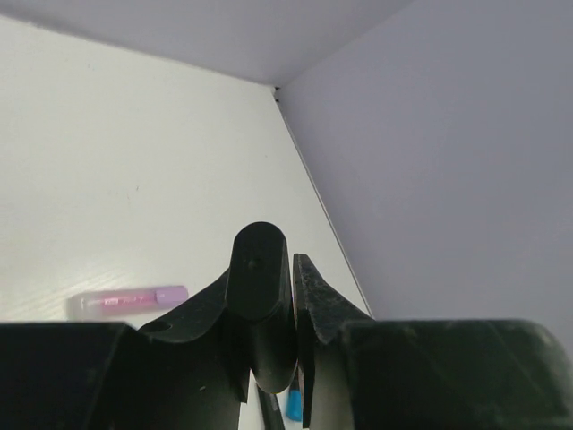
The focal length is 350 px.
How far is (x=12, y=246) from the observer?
0.28m

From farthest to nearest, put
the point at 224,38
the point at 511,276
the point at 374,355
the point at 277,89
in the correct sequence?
1. the point at 277,89
2. the point at 511,276
3. the point at 224,38
4. the point at 374,355

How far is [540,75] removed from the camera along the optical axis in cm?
62.6

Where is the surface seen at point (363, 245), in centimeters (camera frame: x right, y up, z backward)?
(17.7, -6.2, -83.9)

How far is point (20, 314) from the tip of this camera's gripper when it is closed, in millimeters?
240

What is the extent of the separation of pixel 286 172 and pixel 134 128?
338mm

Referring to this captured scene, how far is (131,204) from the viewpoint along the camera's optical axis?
1.257 ft

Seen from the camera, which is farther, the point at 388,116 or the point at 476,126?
the point at 388,116

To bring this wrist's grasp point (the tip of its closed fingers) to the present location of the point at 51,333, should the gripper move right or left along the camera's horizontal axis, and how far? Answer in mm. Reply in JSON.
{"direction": "left", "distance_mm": 17}

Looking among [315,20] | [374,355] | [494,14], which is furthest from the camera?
[494,14]

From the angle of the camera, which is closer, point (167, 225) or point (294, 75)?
point (167, 225)

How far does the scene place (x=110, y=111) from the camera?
40.5cm

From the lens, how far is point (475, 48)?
66.1 cm

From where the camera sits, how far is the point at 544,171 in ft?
2.13

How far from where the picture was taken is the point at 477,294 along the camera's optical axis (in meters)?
0.74

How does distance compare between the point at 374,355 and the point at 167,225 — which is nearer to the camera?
the point at 374,355

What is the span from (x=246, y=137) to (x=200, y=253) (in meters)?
0.27

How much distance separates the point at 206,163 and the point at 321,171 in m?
0.39

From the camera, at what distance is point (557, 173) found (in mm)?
642

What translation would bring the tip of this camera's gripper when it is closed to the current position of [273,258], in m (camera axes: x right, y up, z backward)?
(0.002, 0.008, 0.070)

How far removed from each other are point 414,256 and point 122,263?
630 mm

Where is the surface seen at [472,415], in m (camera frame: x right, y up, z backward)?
(0.015, -0.016, -0.029)

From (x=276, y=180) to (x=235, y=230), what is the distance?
7.17 inches

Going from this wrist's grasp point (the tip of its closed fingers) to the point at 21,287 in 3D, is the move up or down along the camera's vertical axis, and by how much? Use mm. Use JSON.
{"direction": "down", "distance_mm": 37}

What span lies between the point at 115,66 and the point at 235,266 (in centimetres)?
45.8

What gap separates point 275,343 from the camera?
4.2 centimetres

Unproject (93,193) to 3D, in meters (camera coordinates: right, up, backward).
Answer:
(-0.198, 0.026, -0.352)
